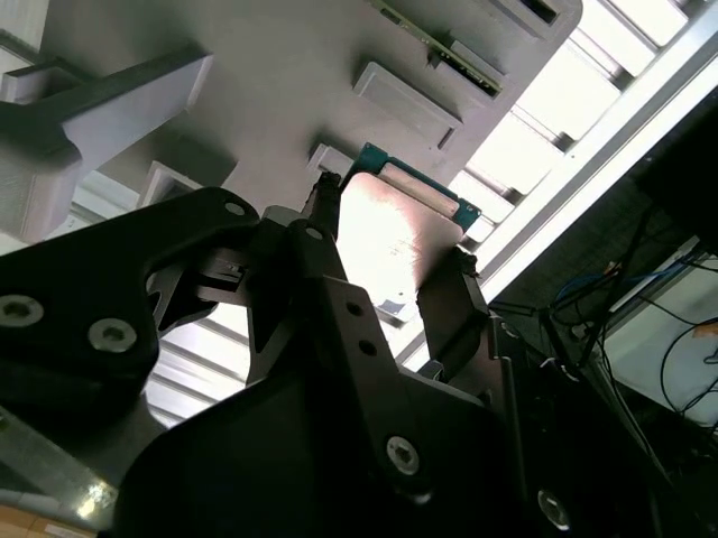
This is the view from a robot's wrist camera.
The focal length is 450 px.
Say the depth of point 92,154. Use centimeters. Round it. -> 15 centimeters
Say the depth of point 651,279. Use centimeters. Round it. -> 99 centimeters
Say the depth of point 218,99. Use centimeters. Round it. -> 23 centimeters
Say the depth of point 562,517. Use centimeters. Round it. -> 7 centimeters
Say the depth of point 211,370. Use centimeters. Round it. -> 36 centimeters
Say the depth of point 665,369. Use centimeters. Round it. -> 129 centimeters
